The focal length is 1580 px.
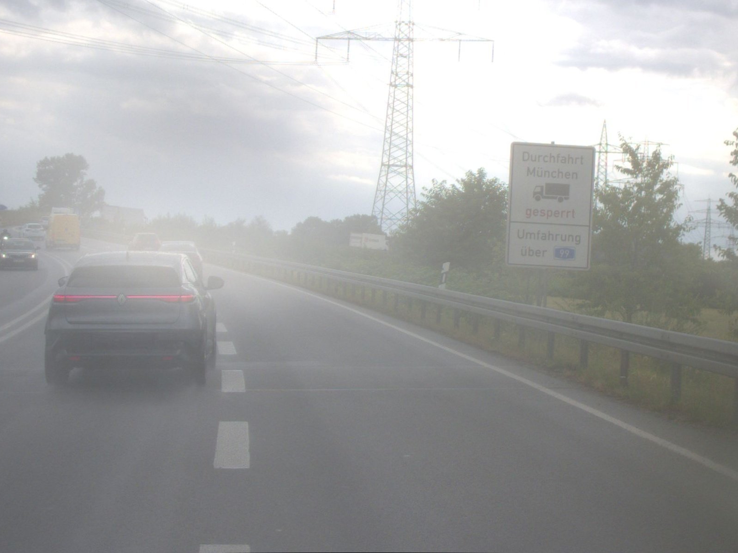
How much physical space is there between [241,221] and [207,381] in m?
1.65

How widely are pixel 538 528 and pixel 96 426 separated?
591cm

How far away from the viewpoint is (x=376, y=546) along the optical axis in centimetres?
832

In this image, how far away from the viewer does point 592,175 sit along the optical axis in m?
29.5

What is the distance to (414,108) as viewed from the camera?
29357mm

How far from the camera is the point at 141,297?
15984mm

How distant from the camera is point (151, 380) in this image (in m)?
16.1

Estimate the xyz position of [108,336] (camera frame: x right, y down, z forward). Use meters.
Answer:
(-2.65, 0.60, 16.07)

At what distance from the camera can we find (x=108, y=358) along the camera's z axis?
16.0 metres

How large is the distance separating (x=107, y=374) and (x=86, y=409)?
1.65ft

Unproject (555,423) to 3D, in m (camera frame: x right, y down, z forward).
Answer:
(1.68, 1.32, 14.25)

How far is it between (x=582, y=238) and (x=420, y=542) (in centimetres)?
2150

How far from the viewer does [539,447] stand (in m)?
12.5

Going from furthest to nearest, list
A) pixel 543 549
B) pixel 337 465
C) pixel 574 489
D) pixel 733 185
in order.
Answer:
pixel 733 185 → pixel 337 465 → pixel 574 489 → pixel 543 549

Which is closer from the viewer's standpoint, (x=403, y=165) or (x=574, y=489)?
(x=574, y=489)

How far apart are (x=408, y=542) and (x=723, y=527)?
6.44ft

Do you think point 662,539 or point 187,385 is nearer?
point 662,539

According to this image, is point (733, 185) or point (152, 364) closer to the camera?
point (152, 364)

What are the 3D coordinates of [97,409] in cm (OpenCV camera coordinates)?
(-268, 130, 1556)

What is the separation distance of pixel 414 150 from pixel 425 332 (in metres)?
3.38

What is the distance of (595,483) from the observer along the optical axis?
10673 mm

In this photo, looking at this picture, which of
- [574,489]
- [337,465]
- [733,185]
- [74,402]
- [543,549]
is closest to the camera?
[543,549]

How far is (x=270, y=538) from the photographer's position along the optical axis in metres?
8.36
